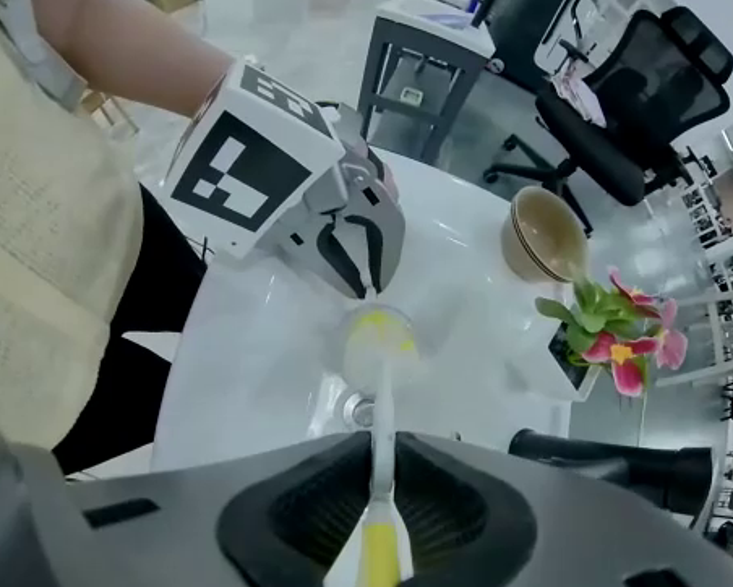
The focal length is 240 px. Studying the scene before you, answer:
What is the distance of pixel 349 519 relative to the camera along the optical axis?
0.257ft

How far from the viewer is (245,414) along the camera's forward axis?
0.593 ft

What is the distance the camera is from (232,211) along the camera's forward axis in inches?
4.69

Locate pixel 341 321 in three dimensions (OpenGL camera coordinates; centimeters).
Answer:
(-2.3, -2.5, -21.8)

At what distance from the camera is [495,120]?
126.0 centimetres

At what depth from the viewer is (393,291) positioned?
237mm

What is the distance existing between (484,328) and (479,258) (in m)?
0.081

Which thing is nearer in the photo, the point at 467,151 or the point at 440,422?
the point at 440,422

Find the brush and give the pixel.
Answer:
(373, 566)

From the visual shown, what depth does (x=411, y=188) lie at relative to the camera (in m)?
0.277

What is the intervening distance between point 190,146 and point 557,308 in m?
0.244

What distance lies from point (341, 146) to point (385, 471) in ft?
0.496

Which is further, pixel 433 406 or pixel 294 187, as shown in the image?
pixel 433 406

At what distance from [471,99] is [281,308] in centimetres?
185.7

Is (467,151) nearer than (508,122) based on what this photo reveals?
Yes

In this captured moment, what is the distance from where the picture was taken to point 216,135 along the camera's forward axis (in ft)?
0.283

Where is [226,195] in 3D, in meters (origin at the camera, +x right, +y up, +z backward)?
(-0.069, 0.049, -0.111)

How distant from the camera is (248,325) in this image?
203 mm
